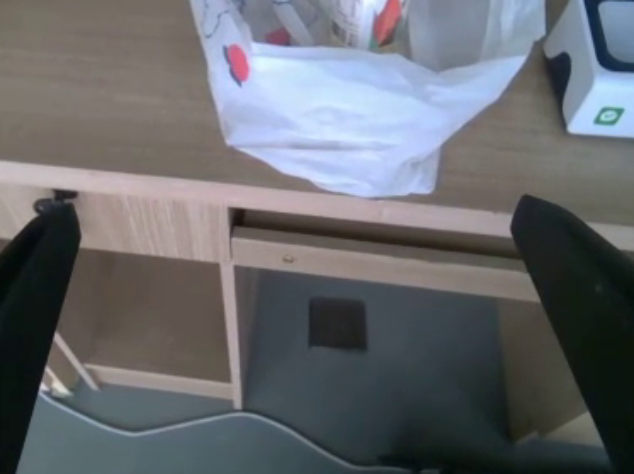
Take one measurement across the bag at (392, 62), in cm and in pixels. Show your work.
Physical span ~ 22.8 cm
Edges: (208, 62), (522, 62)
Span in the image = 522 - 208 = 314 px
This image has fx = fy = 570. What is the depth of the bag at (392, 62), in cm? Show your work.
Distance from the camera = focal length * physical span / span in the image = 570 * 22.8 / 314 = 41.4 cm
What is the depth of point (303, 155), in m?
0.408
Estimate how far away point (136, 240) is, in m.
0.549
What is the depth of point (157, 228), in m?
0.526
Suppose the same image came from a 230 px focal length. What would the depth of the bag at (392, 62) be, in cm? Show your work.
Distance from the camera = focal length * physical span / span in the image = 230 * 22.8 / 314 = 16.7 cm
